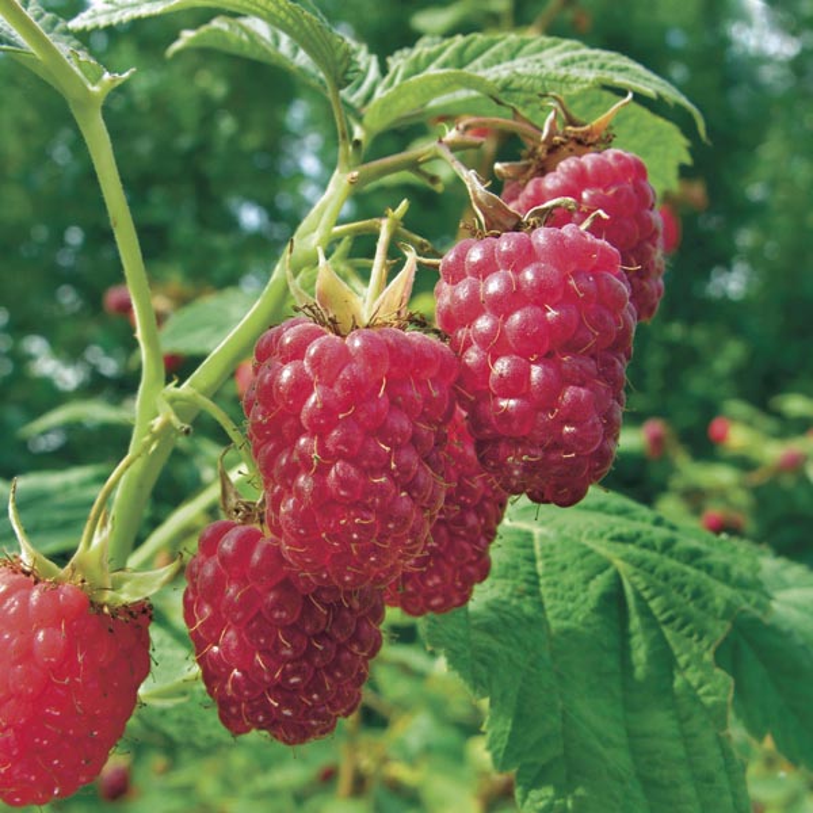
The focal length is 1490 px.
length (the cluster of raspberries at (420, 446)): 60 millimeters
direct distance the cluster of raspberries at (420, 446)–the calyx on berry at (90, 565): 34 millimeters
farther from lens, the cluster of raspberries at (420, 446) or the green leaf at (511, 75): the green leaf
